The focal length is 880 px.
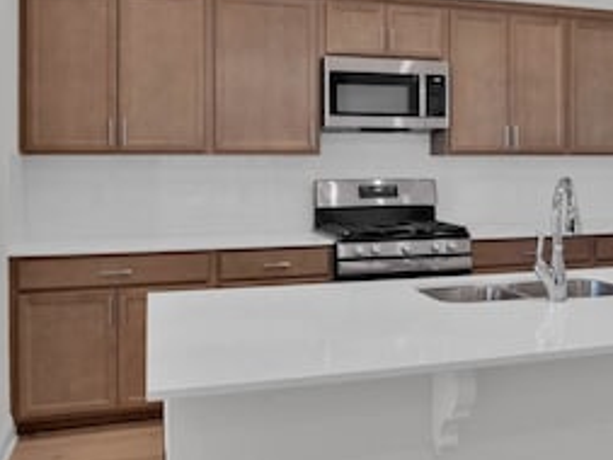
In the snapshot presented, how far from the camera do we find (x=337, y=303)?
2.59 meters

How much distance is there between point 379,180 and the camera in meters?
5.17

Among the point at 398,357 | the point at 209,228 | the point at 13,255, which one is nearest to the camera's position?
the point at 398,357

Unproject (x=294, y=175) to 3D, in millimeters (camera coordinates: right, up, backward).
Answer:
(-54, 313, -5101)

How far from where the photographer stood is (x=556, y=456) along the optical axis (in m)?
2.31

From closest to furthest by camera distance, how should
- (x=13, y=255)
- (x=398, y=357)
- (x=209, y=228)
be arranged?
(x=398, y=357), (x=13, y=255), (x=209, y=228)

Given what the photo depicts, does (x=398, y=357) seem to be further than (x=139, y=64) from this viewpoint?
No

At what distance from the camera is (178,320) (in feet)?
7.95

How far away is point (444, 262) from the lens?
15.3 ft

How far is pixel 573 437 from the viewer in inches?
91.6

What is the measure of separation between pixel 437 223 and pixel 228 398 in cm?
313

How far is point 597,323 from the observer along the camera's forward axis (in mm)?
2179

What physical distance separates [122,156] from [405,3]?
5.71 ft

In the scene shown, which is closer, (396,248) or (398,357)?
(398,357)

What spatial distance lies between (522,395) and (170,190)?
10.1 feet

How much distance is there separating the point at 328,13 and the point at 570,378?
120 inches

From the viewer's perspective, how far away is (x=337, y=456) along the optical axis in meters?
2.17

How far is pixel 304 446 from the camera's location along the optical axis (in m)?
2.14

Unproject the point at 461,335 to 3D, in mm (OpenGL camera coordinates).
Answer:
(375, -254, -2108)

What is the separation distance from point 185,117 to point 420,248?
138 cm

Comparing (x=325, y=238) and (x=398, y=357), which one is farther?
(x=325, y=238)

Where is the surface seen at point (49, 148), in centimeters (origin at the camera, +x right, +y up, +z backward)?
(-121, 40, -456)

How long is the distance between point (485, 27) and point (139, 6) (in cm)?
191
